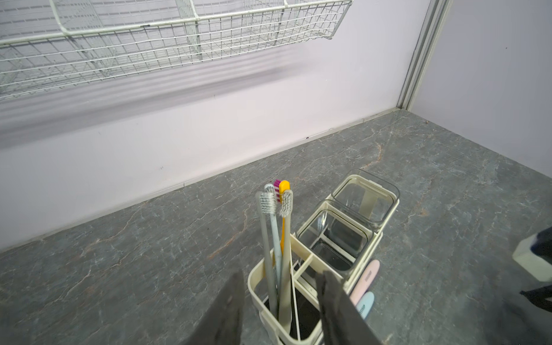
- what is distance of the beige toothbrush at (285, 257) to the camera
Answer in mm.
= 218
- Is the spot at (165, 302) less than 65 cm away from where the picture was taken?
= Yes.
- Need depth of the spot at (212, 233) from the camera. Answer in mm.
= 380
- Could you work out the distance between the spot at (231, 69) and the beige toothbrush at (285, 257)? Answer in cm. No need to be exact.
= 37
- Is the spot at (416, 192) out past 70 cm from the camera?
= No.
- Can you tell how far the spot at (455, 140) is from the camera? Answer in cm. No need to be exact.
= 53
